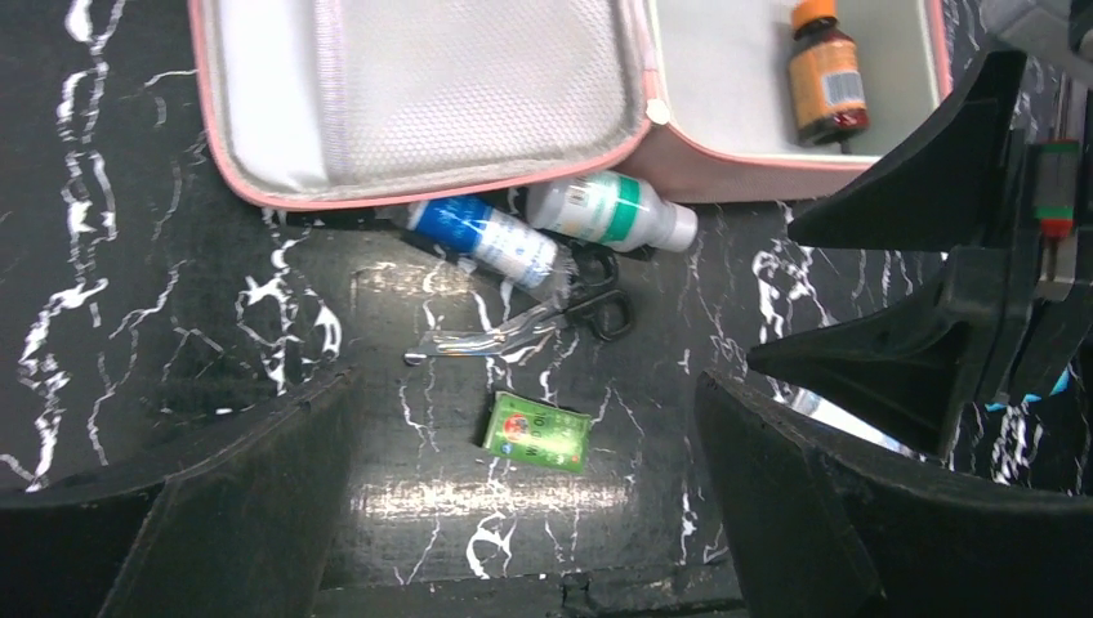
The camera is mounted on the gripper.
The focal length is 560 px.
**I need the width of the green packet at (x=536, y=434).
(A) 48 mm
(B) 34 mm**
(B) 34 mm

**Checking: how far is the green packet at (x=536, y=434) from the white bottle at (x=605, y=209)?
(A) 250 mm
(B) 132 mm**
(B) 132 mm

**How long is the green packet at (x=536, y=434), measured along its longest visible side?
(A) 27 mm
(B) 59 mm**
(B) 59 mm

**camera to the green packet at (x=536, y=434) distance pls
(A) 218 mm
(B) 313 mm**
(B) 313 mm

